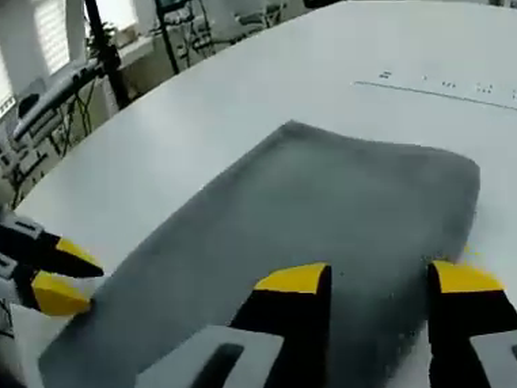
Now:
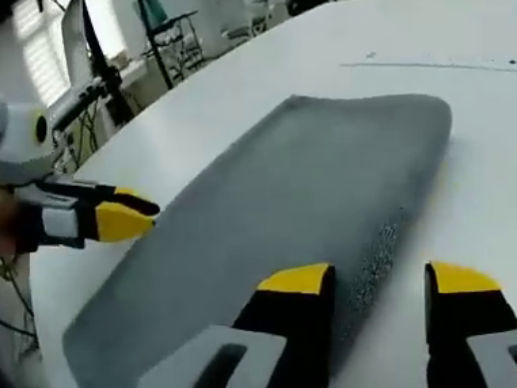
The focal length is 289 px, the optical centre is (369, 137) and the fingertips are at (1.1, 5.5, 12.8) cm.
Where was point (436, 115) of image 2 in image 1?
[462, 182]
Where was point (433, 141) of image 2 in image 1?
[457, 214]
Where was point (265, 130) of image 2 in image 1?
[261, 158]
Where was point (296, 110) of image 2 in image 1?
[296, 140]
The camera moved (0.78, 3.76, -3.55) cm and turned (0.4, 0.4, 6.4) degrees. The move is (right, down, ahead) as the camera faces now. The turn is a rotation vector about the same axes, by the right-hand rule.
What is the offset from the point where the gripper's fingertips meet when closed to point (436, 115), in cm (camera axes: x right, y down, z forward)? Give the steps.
Match in image 1: (462, 182)
Lens distortion: small
With the camera's turn undone = (462, 182) rotated by (-0.4, -0.4, -6.4) degrees = (464, 173)
Shift in y = 173 - 115 = 58 px
Pixels from centre = 173 - 137 = 36 px
Depth = (focal length * move down - pixels from centre * move ahead) / shift = (289 * 3.76 - 36 * (-3.55)) / 58 = (1086.64 - (-127.8)) / 58 = 1214.44 / 58 = 20.9 cm
Right of the camera = (x - centre x) * depth / focal length = (436 - 369) * 20.9 / 289 = 4.8 cm
Down from the camera = (y - centre y) * depth / focal length = (115 - 137) * 20.9 / 289 = -1.6 cm
From the fingertips = (right, down, depth) - fingertips = (4.8, -1.6, 20.9) - (1.1, 5.5, 12.8) = (3.7, -7.1, 8.1) cm
Between the fingers? no
